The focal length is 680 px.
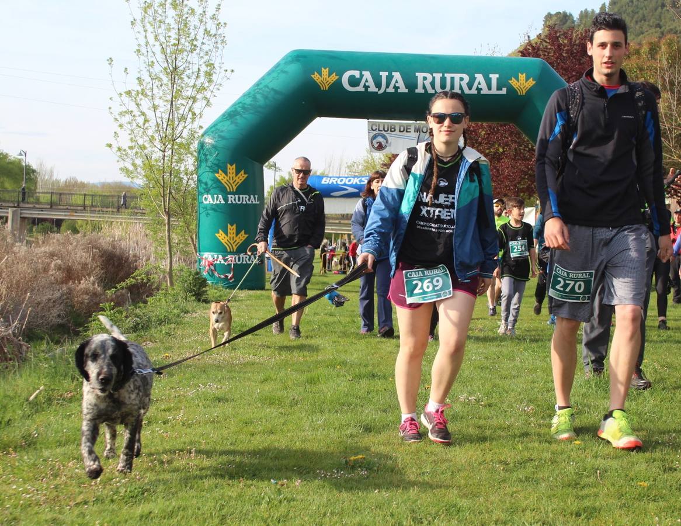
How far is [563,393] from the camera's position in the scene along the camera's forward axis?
4.66 metres

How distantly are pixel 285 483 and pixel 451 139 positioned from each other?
2358 millimetres

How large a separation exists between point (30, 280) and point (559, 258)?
9.40 m

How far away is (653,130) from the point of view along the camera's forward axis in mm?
4371

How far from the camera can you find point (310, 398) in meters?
5.77

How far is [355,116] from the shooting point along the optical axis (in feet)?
50.2

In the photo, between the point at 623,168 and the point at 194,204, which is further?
the point at 194,204

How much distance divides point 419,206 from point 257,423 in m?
2.03

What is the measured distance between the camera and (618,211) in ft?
14.2

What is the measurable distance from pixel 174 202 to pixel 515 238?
10739 millimetres

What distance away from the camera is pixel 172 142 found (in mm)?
16266

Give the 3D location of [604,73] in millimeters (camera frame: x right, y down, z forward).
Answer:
(1673, -1200, 4305)

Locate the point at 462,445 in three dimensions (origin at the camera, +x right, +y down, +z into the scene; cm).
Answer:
(80, 119, 445)

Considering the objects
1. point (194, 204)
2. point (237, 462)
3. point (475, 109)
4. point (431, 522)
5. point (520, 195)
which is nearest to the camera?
point (431, 522)

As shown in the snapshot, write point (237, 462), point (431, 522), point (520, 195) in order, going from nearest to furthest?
1. point (431, 522)
2. point (237, 462)
3. point (520, 195)

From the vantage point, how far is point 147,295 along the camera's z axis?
54.2 ft

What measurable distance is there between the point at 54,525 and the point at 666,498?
3048mm

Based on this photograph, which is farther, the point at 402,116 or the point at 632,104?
the point at 402,116

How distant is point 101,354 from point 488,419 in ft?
9.37

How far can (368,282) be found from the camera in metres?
9.58

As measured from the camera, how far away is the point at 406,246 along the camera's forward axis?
179 inches

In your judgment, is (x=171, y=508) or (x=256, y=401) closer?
(x=171, y=508)

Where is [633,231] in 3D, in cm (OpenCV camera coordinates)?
(186, -20, 432)
